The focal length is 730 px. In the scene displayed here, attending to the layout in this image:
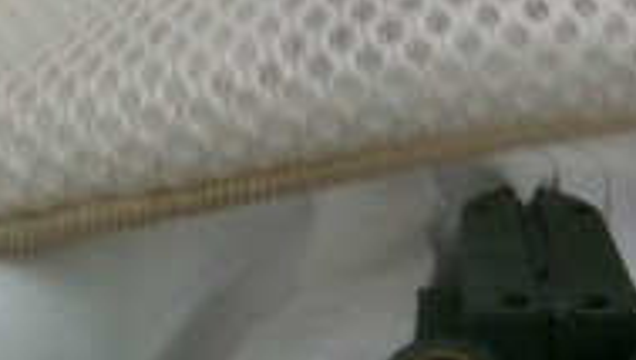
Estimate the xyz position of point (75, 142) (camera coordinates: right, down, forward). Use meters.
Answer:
(-0.025, -0.004, 0.085)

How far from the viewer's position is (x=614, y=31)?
0.220 feet

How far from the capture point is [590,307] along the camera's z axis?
0.071 meters

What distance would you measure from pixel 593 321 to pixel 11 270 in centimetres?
6.3

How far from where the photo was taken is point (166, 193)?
0.275 ft

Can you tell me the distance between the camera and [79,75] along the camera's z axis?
9.0 cm

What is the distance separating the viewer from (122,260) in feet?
0.306

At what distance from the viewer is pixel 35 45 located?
96 millimetres

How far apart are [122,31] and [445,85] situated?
4.1 centimetres

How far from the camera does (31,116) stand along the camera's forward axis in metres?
0.088

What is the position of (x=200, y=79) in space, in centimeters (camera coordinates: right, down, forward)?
(-1.2, -1.1, 8.3)

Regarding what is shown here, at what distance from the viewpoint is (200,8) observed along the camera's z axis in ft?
0.292

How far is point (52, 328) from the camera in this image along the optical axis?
8.7 cm

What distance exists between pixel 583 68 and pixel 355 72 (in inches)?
0.90

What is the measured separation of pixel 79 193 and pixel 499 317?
47 mm

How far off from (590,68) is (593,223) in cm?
2.6

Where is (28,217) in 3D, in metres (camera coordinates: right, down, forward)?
(-0.031, 0.004, 0.086)
